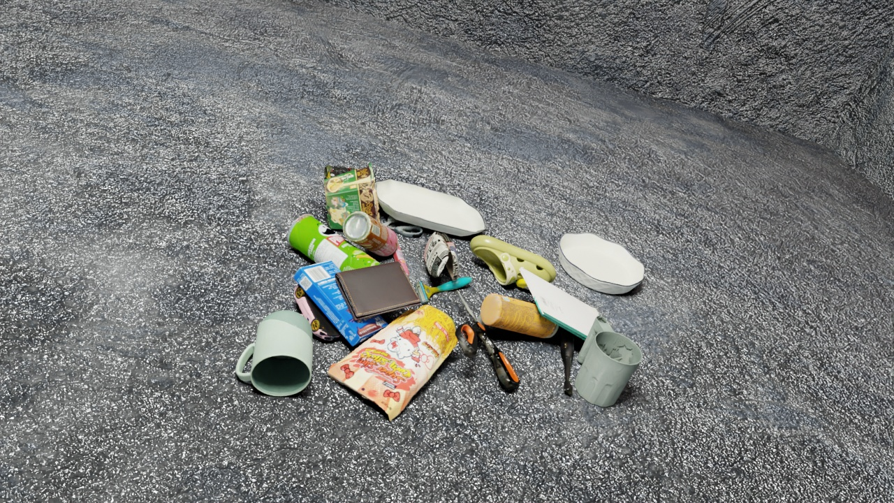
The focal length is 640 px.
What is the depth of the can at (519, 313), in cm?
116.5
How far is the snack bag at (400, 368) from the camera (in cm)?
101.8
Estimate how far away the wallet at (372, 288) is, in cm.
107.5
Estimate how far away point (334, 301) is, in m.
1.055
